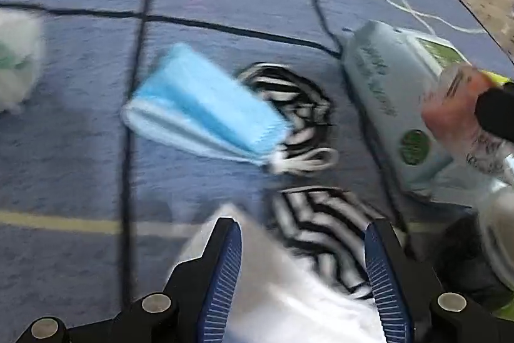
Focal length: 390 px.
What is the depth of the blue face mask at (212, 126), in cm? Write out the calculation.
Real size ≈ 4.7 cm
Edges: (193, 154), (243, 84)
Size in the image = √((243 − 193)² + (154 − 84)²) = 86 px
Distance = focal length × real size ÷ size in the image = 390 × 4.7 ÷ 86 = 21.3 cm
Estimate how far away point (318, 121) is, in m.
0.23
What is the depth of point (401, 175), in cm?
25.4
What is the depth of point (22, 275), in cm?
12.7
